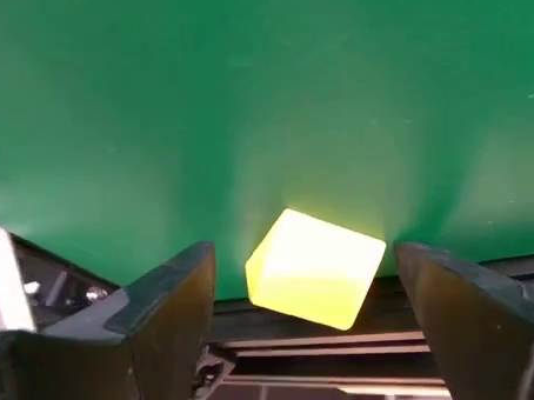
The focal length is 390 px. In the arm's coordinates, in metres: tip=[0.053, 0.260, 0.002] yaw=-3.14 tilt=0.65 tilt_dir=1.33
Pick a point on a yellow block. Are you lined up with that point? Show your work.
Yellow block: at (315, 268)
Going straight down, the gripper lands at: (317, 255)
Error right in the image ≈ 0.000 m
Error up in the image ≈ 0.005 m, ignoring height (the point only appears below the landing spot because of the viewpoint)
Image right, in the arm's axes = (cos(yaw), sin(yaw)) = (cos(-3.14), sin(-3.14)) = (-1.000, -0.002)
Image up, in the arm's axes = (-sin(yaw), cos(yaw)) = (0.002, -1.000)
Move = error right × image right + error up × image up = 0.000 × (-1.000, -0.002) + 0.005 × (0.002, -1.000) = (0.000, -0.005) m
Target = tip + move = (0.053, 0.260) + (0.000, -0.005) = (0.053, 0.255) m
Distance to move = √(0.000² + (-0.005)²) = 0.005 m
Lined up (within 0.02 m)? 0.005 < 0.02, so yes
